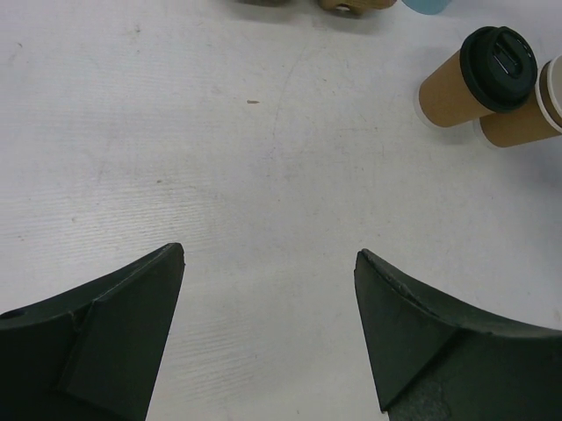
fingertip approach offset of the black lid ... 240 millimeters
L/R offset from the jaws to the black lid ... Right by 211 millimeters
